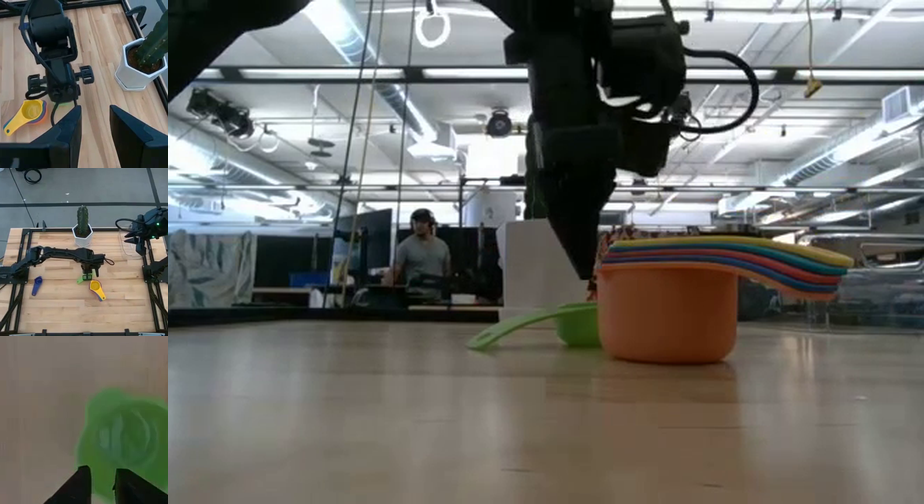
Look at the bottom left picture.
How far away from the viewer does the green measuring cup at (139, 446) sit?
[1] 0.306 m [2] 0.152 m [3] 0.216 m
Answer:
2
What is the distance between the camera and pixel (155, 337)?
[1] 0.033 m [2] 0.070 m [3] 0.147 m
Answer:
3
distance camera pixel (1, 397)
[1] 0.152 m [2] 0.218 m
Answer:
1
